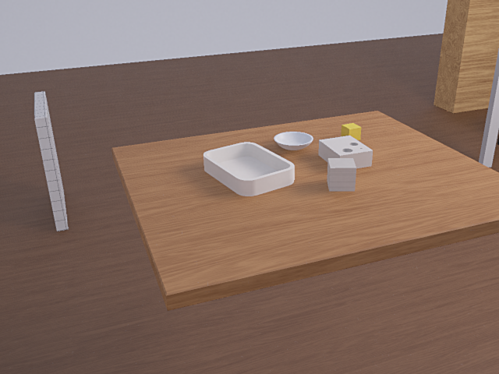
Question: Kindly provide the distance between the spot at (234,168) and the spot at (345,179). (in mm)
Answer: 241

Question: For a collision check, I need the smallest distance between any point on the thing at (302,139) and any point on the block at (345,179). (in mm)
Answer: 149

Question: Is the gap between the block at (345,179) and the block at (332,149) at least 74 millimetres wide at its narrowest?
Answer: no

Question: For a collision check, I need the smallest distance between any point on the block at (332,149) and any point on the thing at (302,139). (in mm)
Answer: 28

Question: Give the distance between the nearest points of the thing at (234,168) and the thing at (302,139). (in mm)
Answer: 61

